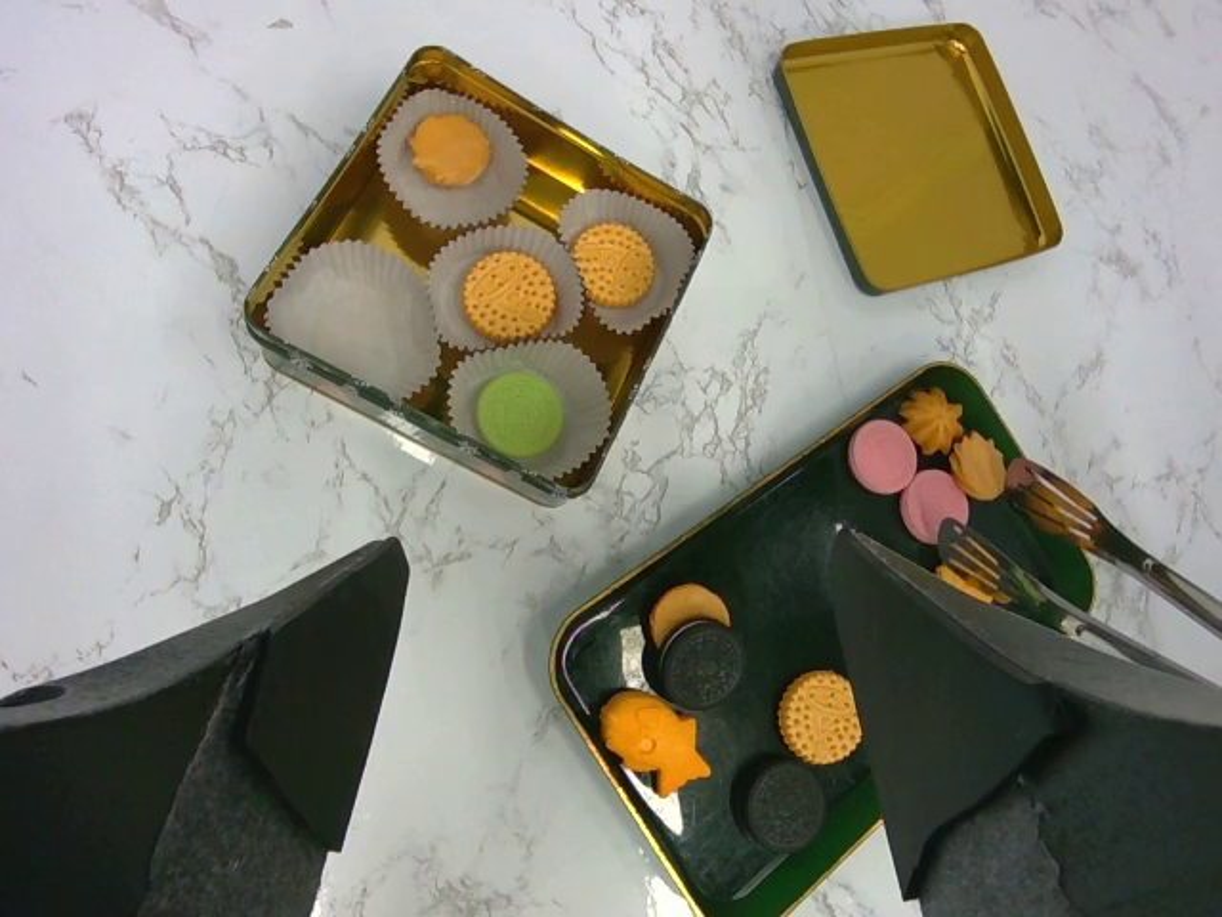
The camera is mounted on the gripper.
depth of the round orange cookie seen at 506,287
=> 38.4 centimeters
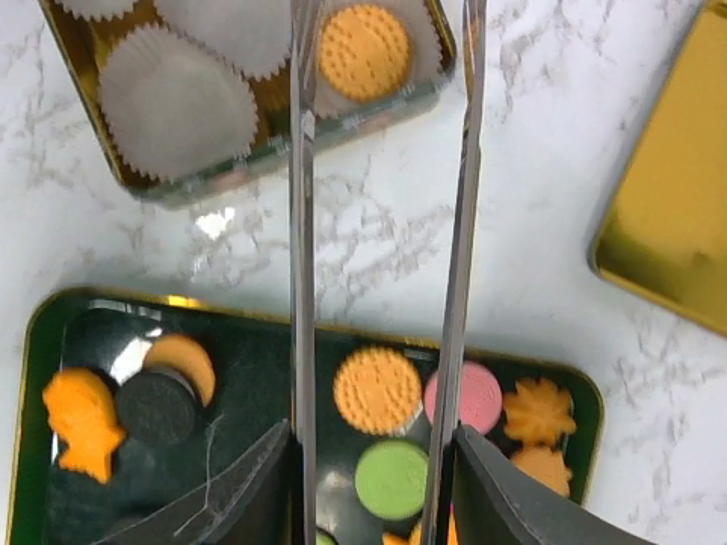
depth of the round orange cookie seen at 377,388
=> 32.8 centimeters
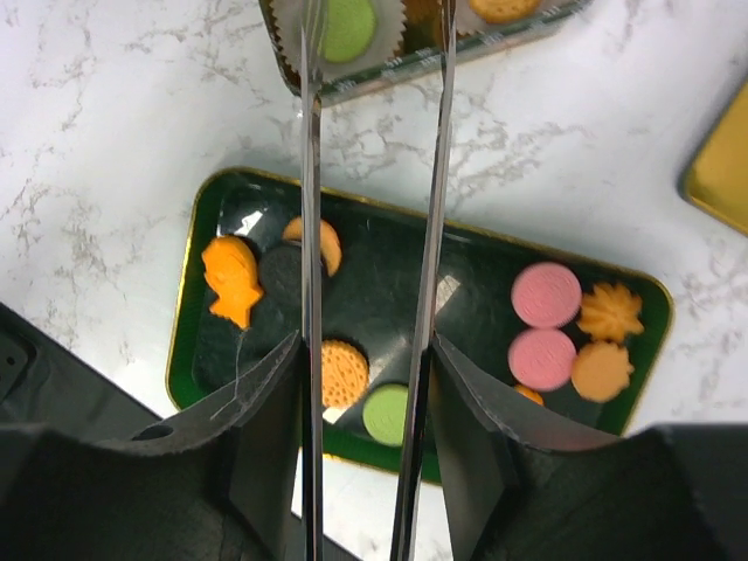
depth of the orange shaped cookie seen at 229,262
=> 29.7 centimeters
